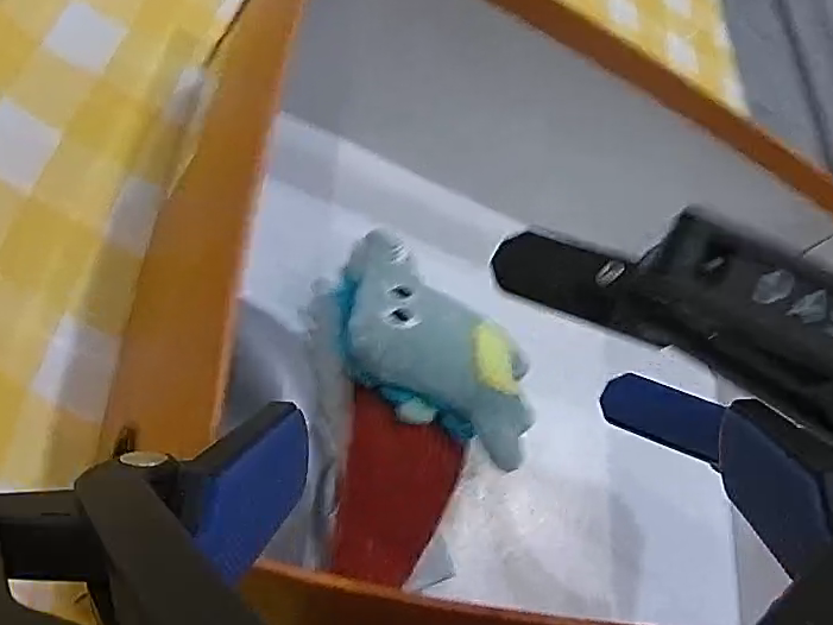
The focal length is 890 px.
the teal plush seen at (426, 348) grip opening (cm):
4
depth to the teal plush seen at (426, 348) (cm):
29
